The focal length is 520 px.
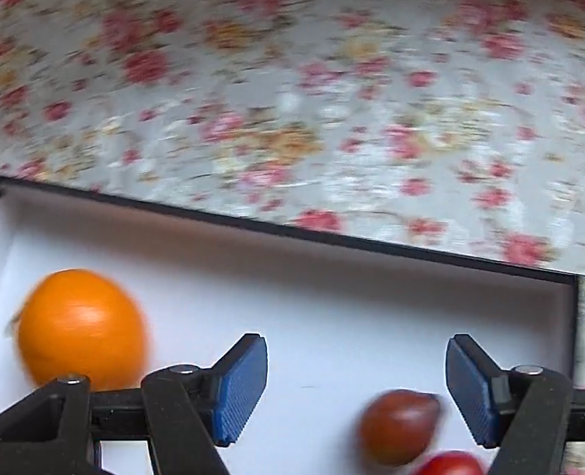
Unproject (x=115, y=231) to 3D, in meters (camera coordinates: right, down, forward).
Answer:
(-0.098, -0.003, 0.273)

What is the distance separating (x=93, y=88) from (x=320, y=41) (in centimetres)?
15.0

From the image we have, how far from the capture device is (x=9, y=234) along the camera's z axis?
278 mm

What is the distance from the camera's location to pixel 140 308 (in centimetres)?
23.5

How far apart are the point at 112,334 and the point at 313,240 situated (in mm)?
99

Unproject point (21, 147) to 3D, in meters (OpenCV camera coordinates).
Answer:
(-0.184, -0.058, 0.308)

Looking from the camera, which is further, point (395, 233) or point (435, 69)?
point (435, 69)

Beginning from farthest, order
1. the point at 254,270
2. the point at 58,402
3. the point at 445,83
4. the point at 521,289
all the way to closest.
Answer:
the point at 445,83
the point at 254,270
the point at 521,289
the point at 58,402

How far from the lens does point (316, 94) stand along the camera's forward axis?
0.991 feet

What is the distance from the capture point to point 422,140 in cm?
27.9

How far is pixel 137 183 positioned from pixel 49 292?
100mm

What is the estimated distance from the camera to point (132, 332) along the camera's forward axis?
219mm

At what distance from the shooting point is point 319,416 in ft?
0.76

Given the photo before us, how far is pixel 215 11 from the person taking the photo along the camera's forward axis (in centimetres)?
29.5

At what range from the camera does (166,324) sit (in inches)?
10.06

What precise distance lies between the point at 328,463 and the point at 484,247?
0.13m

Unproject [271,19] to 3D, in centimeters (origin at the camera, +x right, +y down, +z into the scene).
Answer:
(-1.6, -13.6, 30.3)

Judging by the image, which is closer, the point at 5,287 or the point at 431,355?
the point at 431,355

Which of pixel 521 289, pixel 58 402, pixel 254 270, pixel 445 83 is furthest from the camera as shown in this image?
pixel 445 83

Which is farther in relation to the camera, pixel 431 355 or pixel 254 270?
pixel 254 270

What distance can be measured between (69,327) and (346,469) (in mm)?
140

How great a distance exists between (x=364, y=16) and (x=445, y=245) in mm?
157

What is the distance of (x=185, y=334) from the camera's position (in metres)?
0.25
